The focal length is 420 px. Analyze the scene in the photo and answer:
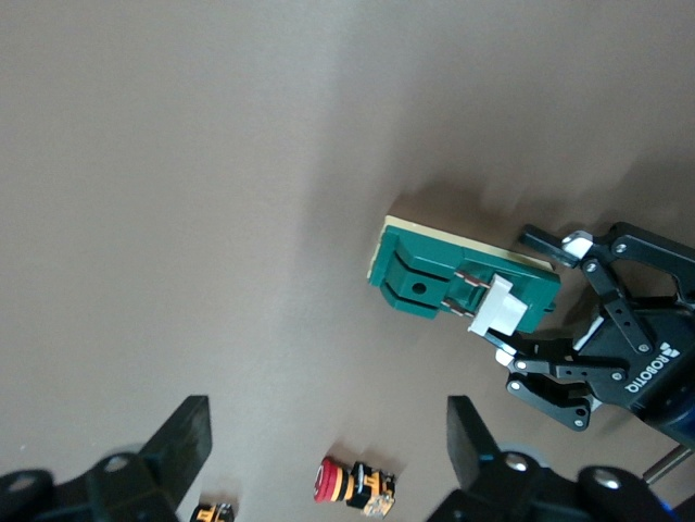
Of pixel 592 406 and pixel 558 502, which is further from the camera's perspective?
pixel 592 406

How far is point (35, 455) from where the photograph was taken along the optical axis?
18.34 inches

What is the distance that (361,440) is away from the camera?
395 millimetres

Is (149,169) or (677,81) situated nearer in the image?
(677,81)

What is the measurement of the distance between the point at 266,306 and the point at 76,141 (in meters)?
0.175

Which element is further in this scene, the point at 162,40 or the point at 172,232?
the point at 172,232

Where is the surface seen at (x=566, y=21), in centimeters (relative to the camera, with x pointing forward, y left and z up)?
(22.3, -11.6, 12.9)

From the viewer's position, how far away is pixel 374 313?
12.78 inches

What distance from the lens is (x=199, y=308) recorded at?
34.1 cm

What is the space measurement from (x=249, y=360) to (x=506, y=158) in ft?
0.846

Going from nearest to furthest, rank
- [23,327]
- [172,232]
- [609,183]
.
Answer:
[609,183] < [172,232] < [23,327]

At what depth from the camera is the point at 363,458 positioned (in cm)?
40.7

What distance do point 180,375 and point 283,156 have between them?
230 millimetres

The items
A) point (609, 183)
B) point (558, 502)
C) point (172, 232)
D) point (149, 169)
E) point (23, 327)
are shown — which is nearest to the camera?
point (558, 502)

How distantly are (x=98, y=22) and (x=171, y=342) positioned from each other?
0.789 ft

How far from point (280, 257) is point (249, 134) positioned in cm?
8.9

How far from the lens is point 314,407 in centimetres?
38.0

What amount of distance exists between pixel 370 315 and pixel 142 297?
187 mm

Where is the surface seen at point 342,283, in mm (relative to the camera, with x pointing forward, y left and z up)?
(315, 6, -15)

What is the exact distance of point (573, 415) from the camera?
0.278 metres

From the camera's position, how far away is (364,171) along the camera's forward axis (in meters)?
0.273

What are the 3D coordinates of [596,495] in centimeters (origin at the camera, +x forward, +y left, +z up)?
(9.2, -5.4, -5.1)

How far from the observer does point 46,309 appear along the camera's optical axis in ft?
1.183
